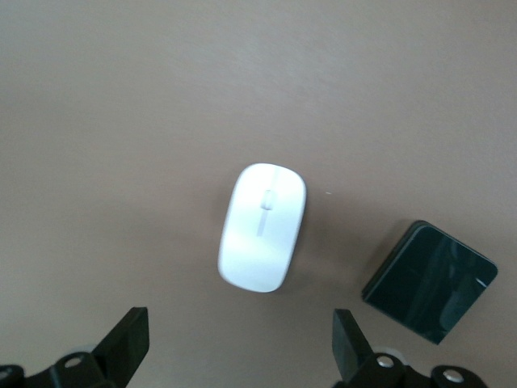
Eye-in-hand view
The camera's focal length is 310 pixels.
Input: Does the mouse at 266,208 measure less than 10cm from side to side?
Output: Yes
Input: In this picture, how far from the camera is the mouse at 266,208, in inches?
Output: Roughly 10in.
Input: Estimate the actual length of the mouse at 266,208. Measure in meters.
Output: I'd put the mouse at 266,208 at 0.11m.
